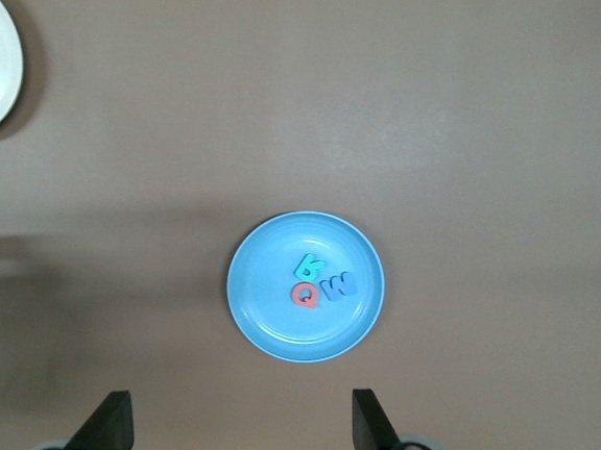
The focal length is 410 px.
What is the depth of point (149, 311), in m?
0.547
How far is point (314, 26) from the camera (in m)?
0.477
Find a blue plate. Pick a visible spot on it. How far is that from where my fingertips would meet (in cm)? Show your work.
Where the fingertips would meet: at (242, 398), depth ≈ 16.4 cm
Blue plate: at (305, 275), depth ≈ 52.2 cm
Ahead = object depth - fingertip depth = 52.2 - 16.4 = 35.8 cm
Right of the fingertips ≈ 5.7 cm
Down from the fingertips ≈ -2.9 cm
Straight-line distance = √(ahead² + right² + down²) = √(35.8² + 5.7² + (-2.9)²) = 36.4 cm
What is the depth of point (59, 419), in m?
0.583
